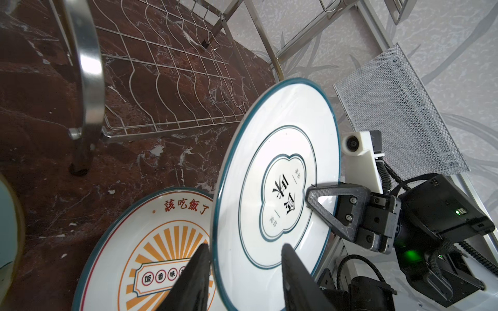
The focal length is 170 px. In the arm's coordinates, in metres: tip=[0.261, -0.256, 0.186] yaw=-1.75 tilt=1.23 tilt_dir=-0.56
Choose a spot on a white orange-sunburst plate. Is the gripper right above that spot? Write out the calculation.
White orange-sunburst plate: at (146, 247)
Spot straight below the gripper: (219, 259)
Gap right in the picture ~ 0.006 m (measured in the arm's xy plane; from this camera angle, the point appears left of the landing spot)
Gap up in the picture ~ 0.021 m
Picture right, in the arm's axes = (cos(yaw), sin(yaw)) = (cos(-1.75), sin(-1.75)) = (-0.178, -0.984)
Picture up, in the arm's axes = (-sin(yaw), cos(yaw)) = (0.984, -0.178)
Move = gap right * picture right + gap up * picture up = 0.006 * (-0.178, -0.984) + 0.021 * (0.984, -0.178) = (0.020, -0.010) m
Target = tip + move = (0.261, -0.256) + (0.020, -0.010) = (0.281, -0.266) m
Distance to move = sqrt(0.020**2 + (-0.010)**2) = 0.022 m
Lined up (within 0.02 m)? 0.022 >= 0.02, so no
